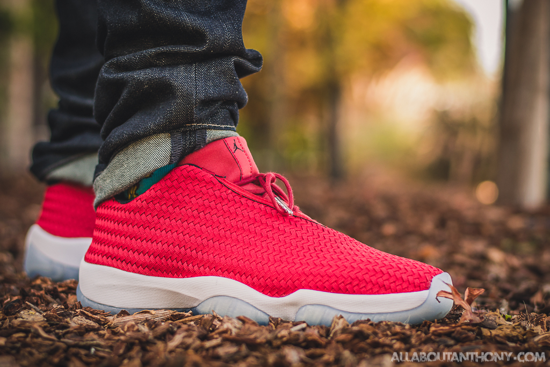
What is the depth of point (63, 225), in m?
1.287
